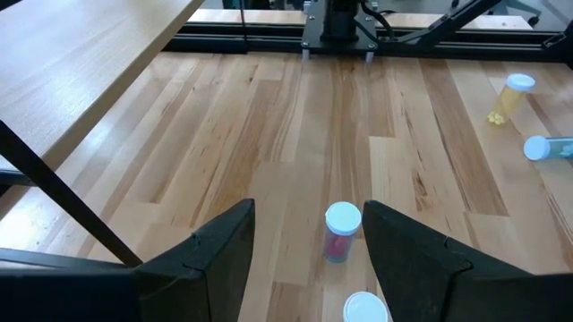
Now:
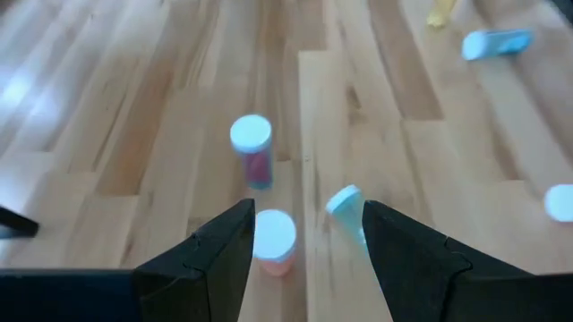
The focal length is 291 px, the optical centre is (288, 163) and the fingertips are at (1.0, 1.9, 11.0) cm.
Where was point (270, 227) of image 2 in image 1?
[365, 308]
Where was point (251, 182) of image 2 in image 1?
[330, 257]
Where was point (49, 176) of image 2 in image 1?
[156, 227]
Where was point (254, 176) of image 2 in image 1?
[336, 252]
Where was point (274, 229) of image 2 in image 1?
[368, 310]
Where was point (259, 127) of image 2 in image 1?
[351, 214]
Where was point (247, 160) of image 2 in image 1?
[333, 238]
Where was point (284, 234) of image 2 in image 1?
[376, 316]
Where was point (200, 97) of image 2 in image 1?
[282, 171]
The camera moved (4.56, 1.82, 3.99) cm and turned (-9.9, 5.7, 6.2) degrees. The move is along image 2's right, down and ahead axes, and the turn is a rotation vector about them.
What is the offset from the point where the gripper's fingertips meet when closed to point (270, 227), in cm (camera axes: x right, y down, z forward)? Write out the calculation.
Match in image 1: (365, 308)
Lens distortion: small
With the camera's turn undone = (365, 308) rotated by (9.9, -5.7, -6.2) degrees = (342, 241)
Shift in x = 342 - 270 = 72 px
Pixels from centre = 342 - 288 = 54 px
Depth = (focal length * move right - pixels from centre * move ahead) / shift = (291 * 4.56 - 54 * 3.99) / 72 = (1326.96 - 215.46) / 72 = 1111.5 / 72 = 15.4 cm
Right of the camera = (x - centre x) * depth / focal length = (270 - 288) * 15.4 / 291 = -1.0 cm
Down from the camera = (y - centre y) * depth / focal length = (227 - 163) * 15.4 / 291 = 3.4 cm
Offset = (right, down, depth) - fingertips = (-1.0, 3.4, 15.4) - (1.0, 1.9, 11.0) = (-2.0, 1.5, 4.4) cm
Between the fingers? no
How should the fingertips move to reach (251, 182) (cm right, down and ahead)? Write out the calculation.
Match in image 1: (330, 257)
Lens distortion: small
With the camera's turn undone = (330, 257) rotated by (9.9, -5.7, -6.2) degrees = (306, 200)
Shift in x = 306 - 251 = 55 px
Pixels from centre = 306 - 288 = 18 px
Depth = (focal length * move right - pixels from centre * move ahead) / shift = (291 * 4.56 - 18 * 3.99) / 55 = (1326.96 - 71.82) / 55 = 1255.14 / 55 = 22.8 cm
Right of the camera = (x - centre x) * depth / focal length = (251 - 288) * 22.8 / 291 = -2.9 cm
Down from the camera = (y - centre y) * depth / focal length = (182 - 163) * 22.8 / 291 = 1.5 cm
Offset = (right, down, depth) - fingertips = (-2.9, 1.5, 22.8) - (1.0, 1.9, 11.0) = (-3.9, -0.4, 11.8) cm
Between the fingers? no
